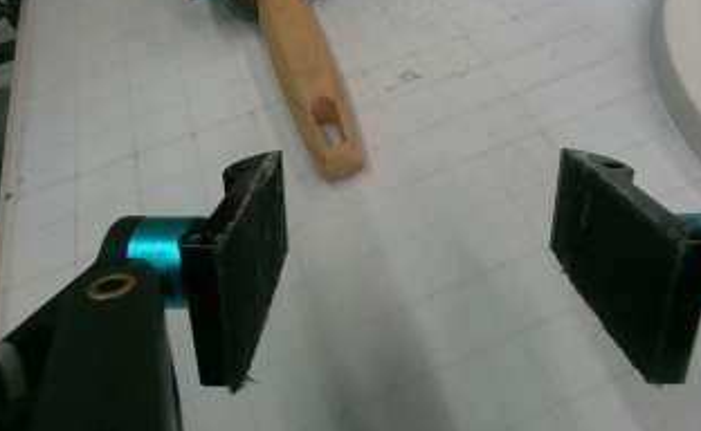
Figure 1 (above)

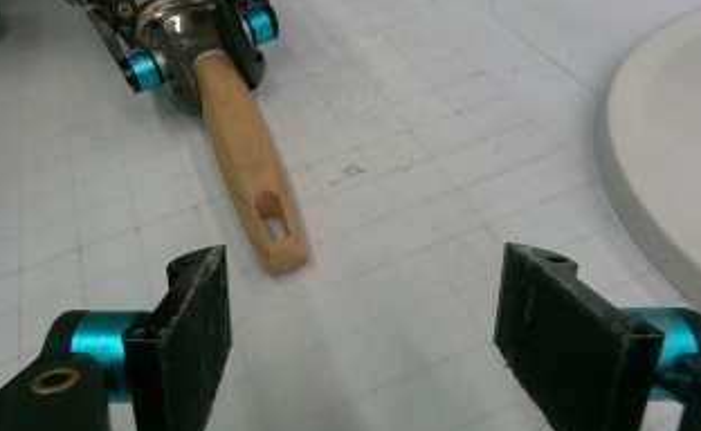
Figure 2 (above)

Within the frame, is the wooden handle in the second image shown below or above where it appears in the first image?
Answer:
Below
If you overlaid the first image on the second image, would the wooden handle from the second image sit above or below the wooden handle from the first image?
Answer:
Below
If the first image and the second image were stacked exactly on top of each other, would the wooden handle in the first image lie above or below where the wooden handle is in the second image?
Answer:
Above
